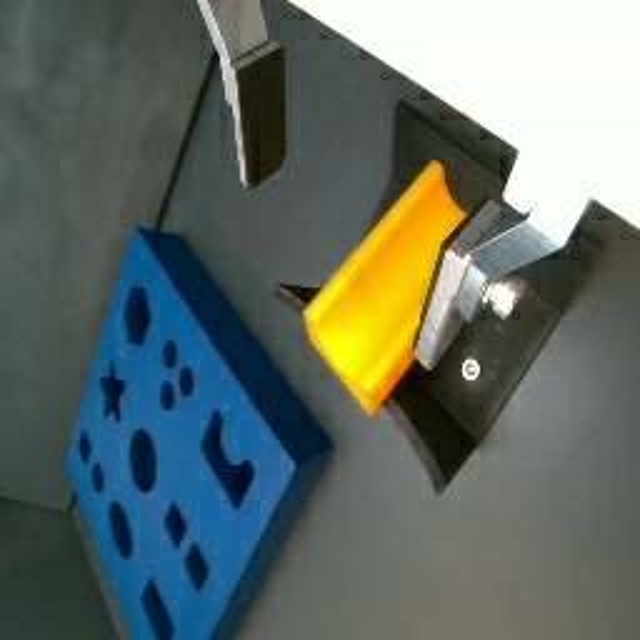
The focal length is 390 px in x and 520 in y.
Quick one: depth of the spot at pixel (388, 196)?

Measured from the camera, the spot at pixel (388, 196) is 26.1 centimeters away.

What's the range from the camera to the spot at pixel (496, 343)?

Along the camera's viewing axis, the spot at pixel (496, 343) is 22.3 centimeters out.

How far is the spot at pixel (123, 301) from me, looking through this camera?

The spot at pixel (123, 301) appears at a camera distance of 36.2 centimeters.

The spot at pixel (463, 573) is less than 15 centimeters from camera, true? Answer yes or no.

no

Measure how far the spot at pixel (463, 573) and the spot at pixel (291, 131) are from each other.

The distance of the spot at pixel (463, 573) from the spot at pixel (291, 131) is about 26.8 centimeters.

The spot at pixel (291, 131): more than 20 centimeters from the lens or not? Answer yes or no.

yes

